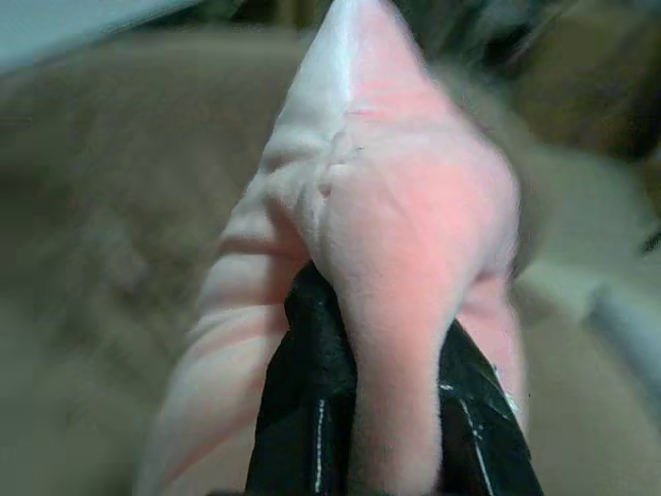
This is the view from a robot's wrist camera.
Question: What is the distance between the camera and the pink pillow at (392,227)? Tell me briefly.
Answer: In this image, the depth of the pink pillow at (392,227) is roughly 0.065 m.

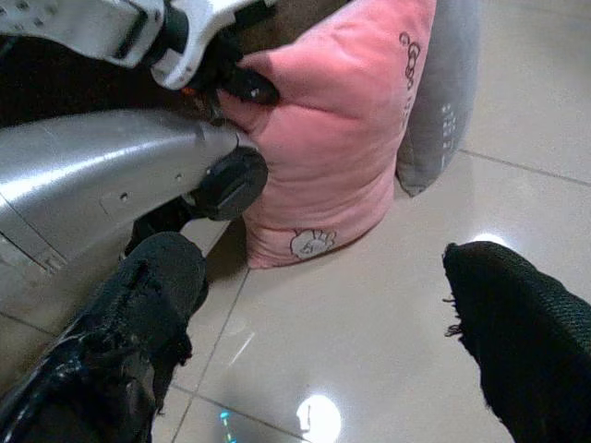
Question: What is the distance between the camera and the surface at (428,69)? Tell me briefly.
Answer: In this image, the depth of the surface at (428,69) is roughly 0.504 m.

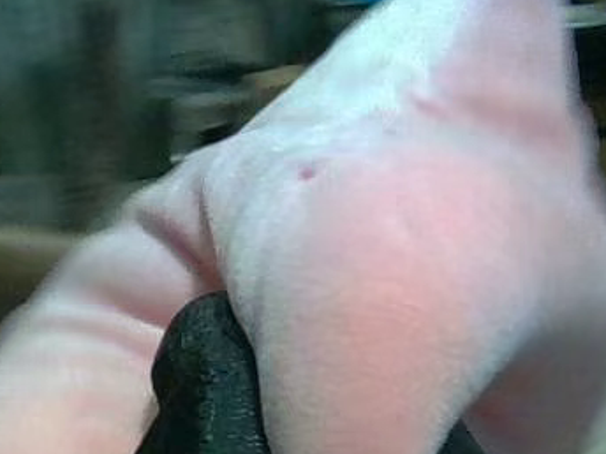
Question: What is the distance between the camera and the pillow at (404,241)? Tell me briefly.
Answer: In this image, the depth of the pillow at (404,241) is roughly 0.068 m.

